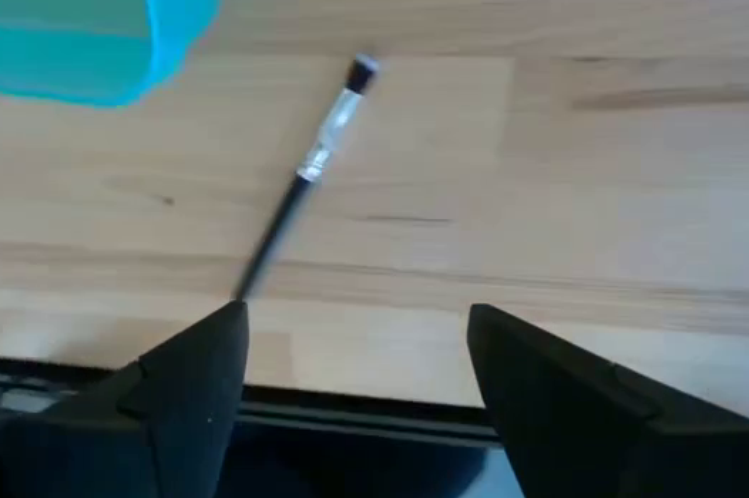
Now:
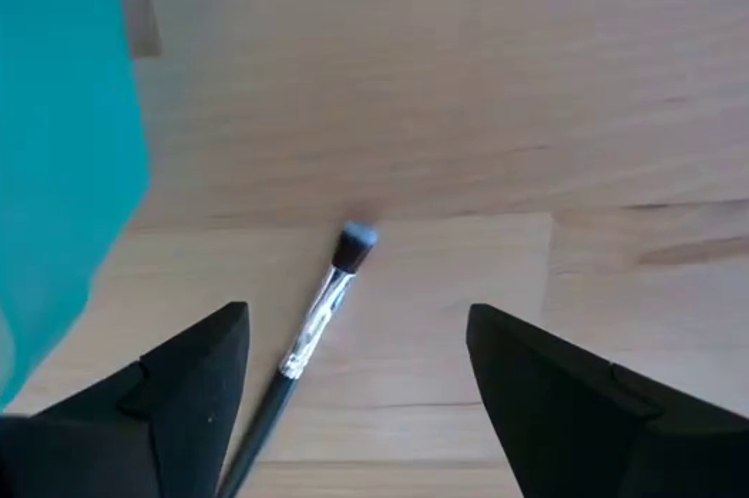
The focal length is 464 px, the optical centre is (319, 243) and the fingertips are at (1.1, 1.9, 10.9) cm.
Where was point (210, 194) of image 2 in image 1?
[259, 23]
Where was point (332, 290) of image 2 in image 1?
[343, 109]
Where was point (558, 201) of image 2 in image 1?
[523, 48]
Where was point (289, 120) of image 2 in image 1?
out of view
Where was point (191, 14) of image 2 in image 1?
out of view
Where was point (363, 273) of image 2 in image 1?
[369, 96]
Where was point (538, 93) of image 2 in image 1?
out of view
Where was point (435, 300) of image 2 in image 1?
[421, 126]
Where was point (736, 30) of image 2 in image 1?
out of view
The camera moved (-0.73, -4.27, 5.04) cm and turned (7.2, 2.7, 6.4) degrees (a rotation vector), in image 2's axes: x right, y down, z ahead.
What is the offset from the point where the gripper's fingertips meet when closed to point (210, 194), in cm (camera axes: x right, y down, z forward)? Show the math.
In image 1: (259, 23)
Lens distortion: small
With the camera's turn undone = (259, 23) rotated by (-7.2, -2.7, -6.4) degrees = (220, 98)
Shift in y = 98 - 194 = -96 px
Pixels from centre = 98 - 243 = -145 px
Depth = (focal length · move down - pixels from centre · move ahead) / shift = (464 · (-4.27) - (-145) · 5.04) / (-96) = (-1981.28 - (-730.8)) / (-96) = -1250.48 / (-96) = 13.0 cm
Right of the camera = (x - centre x) · depth / focal length = (210 - 319) · 13.0 / 464 = -3.1 cm
Down from the camera = (y - centre y) · depth / focal length = (194 - 243) · 13.0 / 464 = -1.4 cm
From the fingertips = (right, down, depth) - fingertips = (-3.1, -1.4, 13.0) - (1.1, 1.9, 10.9) = (-4.2, -3.3, 2.1) cm
If I closed now, would that point be between the fingertips? no
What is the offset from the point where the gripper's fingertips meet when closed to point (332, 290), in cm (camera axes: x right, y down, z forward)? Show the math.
In image 1: (343, 109)
Lens distortion: small
With the camera's turn undone = (343, 109) rotated by (-7.2, -2.7, -6.4) degrees = (309, 170)
Shift in y = 170 - 290 = -120 px
Pixels from centre = 170 - 243 = -73 px
Depth = (focal length · move down - pixels from centre · move ahead) / shift = (464 · (-4.27) - (-73) · 5.04) / (-120) = (-1981.28 - (-367.92)) / (-120) = -1613.36 / (-120) = 13.4 cm
Right of the camera = (x - centre x) · depth / focal length = (332 - 319) · 13.4 / 464 = 0.4 cm
Down from the camera = (y - centre y) · depth / focal length = (290 - 243) · 13.4 / 464 = 1.4 cm
From the fingertips = (right, down, depth) - fingertips = (0.4, 1.4, 13.4) - (1.1, 1.9, 10.9) = (-0.7, -0.5, 2.5) cm
If I closed now, would that point be between the fingertips? no
